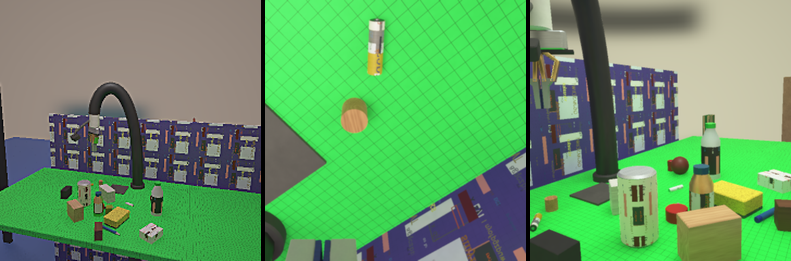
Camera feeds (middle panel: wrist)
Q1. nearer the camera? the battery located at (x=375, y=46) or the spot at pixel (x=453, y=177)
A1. the battery located at (x=375, y=46)

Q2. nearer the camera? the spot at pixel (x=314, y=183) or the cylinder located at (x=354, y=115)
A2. the cylinder located at (x=354, y=115)

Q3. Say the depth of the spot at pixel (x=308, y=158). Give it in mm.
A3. 357mm

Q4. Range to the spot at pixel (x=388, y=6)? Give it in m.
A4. 0.291m

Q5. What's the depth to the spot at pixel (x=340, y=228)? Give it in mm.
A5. 422mm

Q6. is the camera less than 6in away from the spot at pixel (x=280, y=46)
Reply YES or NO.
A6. NO

